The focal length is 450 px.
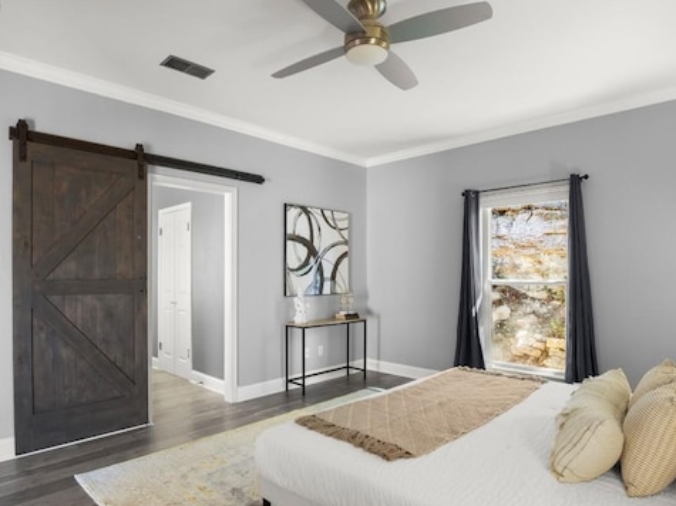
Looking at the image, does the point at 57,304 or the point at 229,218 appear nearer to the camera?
the point at 57,304

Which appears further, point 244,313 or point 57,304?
point 244,313

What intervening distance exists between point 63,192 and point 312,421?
8.23 feet

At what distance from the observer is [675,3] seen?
2.59 m

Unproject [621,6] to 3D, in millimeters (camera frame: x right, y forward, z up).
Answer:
(1551, 2605, 1354)

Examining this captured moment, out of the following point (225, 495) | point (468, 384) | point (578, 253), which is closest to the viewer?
point (225, 495)

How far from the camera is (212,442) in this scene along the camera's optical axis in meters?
3.24

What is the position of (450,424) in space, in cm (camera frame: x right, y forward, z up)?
(54, 217, -83)

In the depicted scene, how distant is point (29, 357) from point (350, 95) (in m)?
3.17

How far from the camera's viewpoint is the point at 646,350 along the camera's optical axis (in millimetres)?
3838

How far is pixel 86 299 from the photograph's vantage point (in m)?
3.32

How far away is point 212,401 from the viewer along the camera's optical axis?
4.33 m

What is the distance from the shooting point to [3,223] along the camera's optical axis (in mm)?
2984

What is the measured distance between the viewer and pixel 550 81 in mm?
3600

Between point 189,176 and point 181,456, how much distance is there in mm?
2352

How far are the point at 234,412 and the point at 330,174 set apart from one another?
116 inches

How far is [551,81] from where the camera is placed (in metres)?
3.60

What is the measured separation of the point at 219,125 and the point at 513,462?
12.2 ft

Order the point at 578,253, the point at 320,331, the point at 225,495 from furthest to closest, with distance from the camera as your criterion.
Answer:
the point at 320,331, the point at 578,253, the point at 225,495

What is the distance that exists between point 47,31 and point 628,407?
373 cm

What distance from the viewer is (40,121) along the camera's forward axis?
124 inches

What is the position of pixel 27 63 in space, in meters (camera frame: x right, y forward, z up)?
(-2.16, 3.07, 1.32)

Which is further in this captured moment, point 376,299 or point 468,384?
point 376,299
